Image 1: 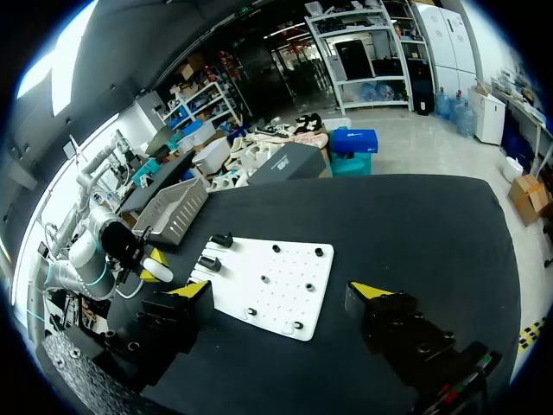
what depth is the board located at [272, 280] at Estimated at 291 mm.
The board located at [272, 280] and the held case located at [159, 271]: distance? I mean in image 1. Around 189 mm.
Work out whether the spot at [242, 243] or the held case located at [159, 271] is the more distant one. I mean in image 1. It's the spot at [242, 243].
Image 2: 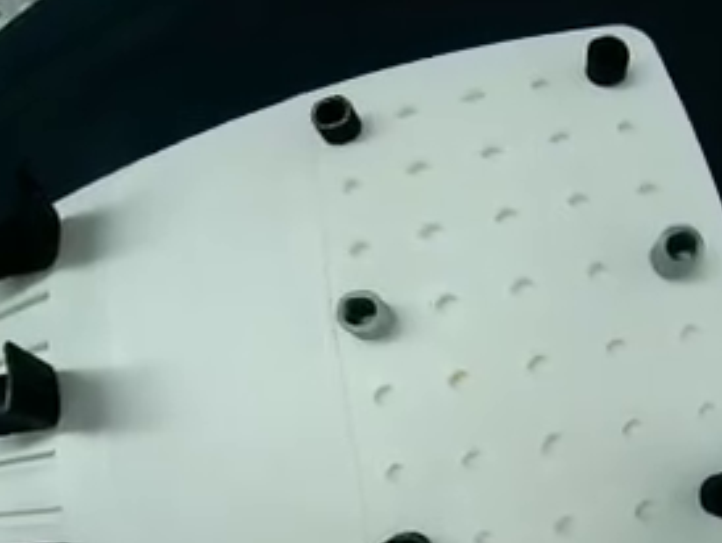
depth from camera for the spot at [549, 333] It's about 131 mm away.
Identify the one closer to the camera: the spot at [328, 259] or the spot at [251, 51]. The spot at [328, 259].
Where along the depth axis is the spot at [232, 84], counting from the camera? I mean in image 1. About 2755 mm from the camera.
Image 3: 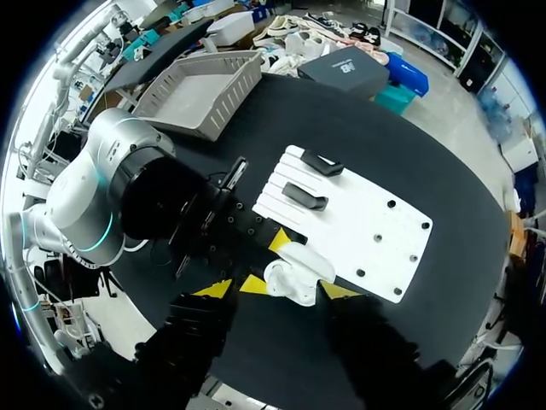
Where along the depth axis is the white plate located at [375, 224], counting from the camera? 254 mm or so.
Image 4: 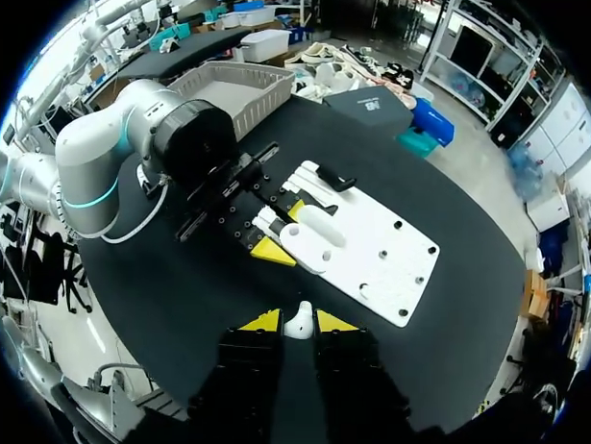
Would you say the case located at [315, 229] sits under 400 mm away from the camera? yep
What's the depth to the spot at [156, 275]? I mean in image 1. Somewhere near 231 mm.
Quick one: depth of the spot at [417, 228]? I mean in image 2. 149 mm from the camera.
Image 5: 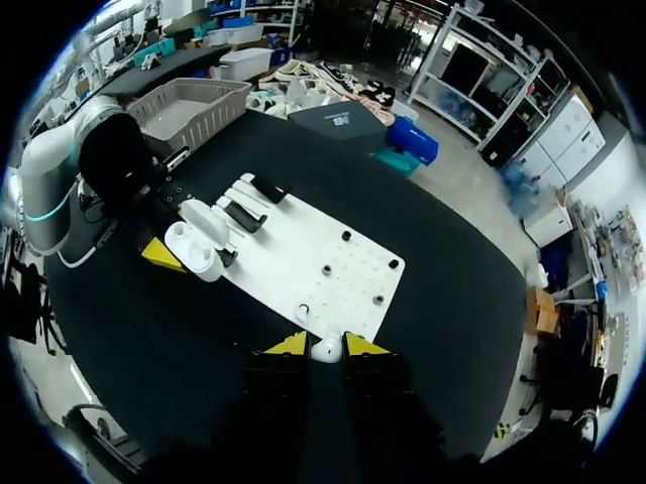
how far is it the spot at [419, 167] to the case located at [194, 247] About 1888 mm.
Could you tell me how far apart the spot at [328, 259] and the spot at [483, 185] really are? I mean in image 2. It comes to 47 mm.
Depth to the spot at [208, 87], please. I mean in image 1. Somewhere near 2677 mm.
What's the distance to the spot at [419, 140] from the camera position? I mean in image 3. Looks like 262 mm.
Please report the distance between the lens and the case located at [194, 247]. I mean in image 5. About 128 mm from the camera.
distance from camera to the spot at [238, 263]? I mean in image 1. 345 mm.
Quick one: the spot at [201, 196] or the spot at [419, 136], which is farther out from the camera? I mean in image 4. I think the spot at [419, 136].
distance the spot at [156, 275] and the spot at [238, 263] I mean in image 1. I get 162 mm.
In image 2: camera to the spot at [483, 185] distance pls It's roughly 147 mm from the lens.
